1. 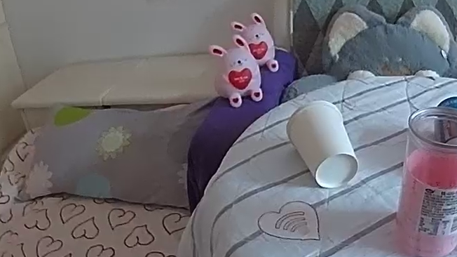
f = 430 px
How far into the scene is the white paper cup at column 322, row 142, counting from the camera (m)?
0.492 metres
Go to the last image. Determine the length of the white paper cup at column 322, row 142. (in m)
0.108 metres
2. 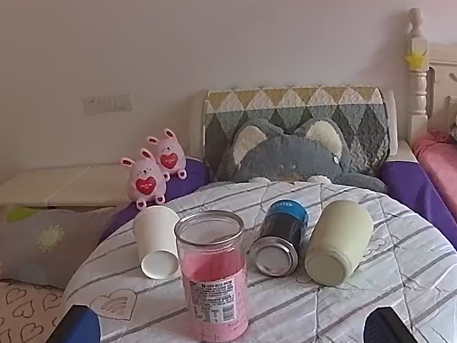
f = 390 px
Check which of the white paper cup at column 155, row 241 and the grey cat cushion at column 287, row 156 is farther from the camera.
the grey cat cushion
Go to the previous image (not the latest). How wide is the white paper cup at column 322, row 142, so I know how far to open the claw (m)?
0.061 metres
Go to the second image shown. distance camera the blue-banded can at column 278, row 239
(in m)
0.488 metres
